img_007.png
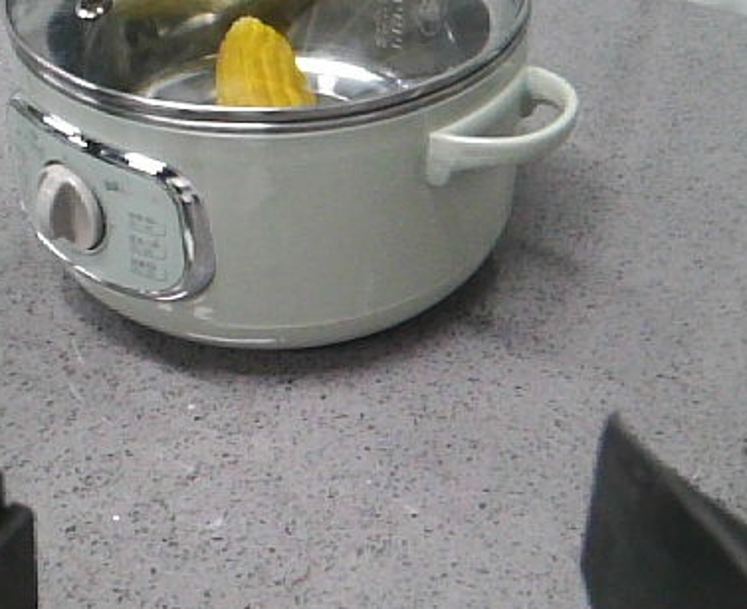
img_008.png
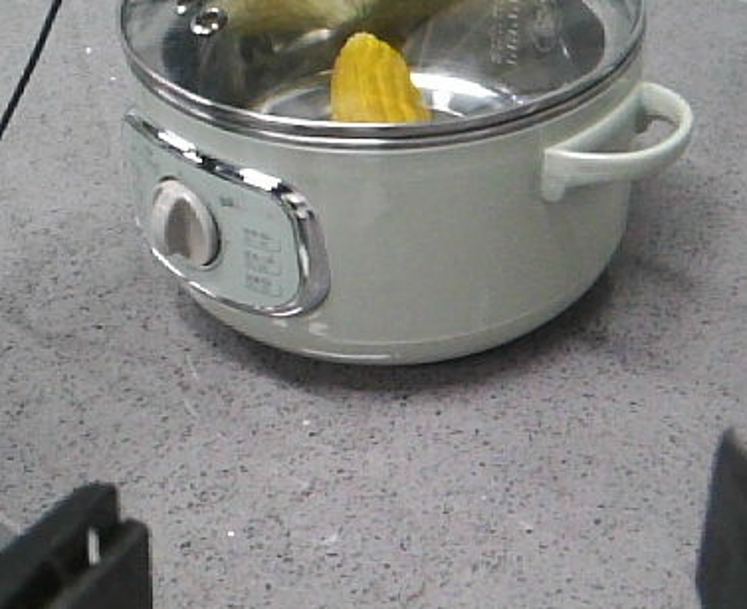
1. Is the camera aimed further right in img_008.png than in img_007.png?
No
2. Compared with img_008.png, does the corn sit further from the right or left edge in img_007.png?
Right
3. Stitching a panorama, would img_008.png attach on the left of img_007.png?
Yes
